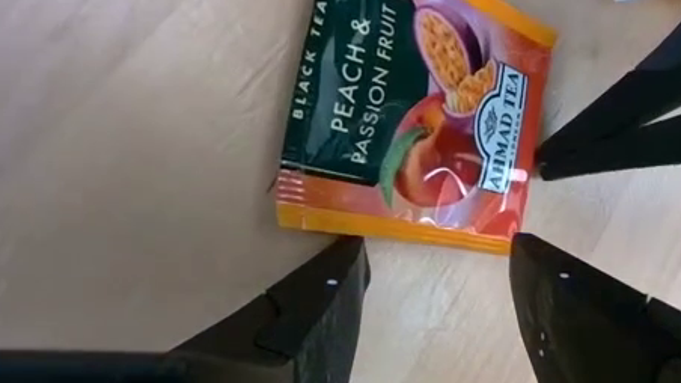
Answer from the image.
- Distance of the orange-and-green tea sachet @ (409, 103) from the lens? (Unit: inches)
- 4.2 inches
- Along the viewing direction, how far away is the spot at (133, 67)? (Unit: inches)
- 3.1 inches
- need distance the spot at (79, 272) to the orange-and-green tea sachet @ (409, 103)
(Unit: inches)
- 2.8 inches
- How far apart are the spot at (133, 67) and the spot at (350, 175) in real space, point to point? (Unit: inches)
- 1.8 inches
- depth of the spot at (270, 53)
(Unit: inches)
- 3.6 inches
